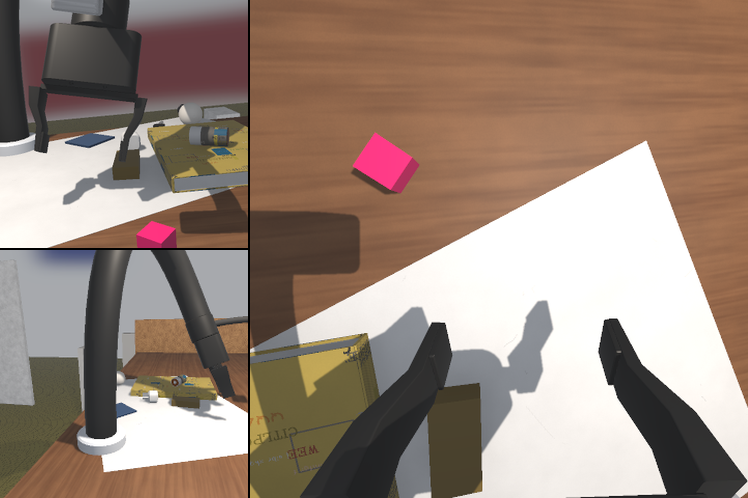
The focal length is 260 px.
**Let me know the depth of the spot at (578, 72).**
About 171 millimetres.

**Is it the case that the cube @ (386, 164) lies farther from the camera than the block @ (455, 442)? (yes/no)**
No

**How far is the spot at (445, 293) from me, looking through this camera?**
The depth is 180 millimetres.

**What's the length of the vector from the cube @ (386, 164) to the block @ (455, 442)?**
Looks like 175 millimetres.

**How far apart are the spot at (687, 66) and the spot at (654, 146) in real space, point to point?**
Close to 61 millimetres.

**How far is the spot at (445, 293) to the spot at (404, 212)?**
Around 57 millimetres, point to point.

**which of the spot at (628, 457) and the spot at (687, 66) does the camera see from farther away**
I think the spot at (628, 457).

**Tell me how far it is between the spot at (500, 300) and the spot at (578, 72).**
I get 162 millimetres.

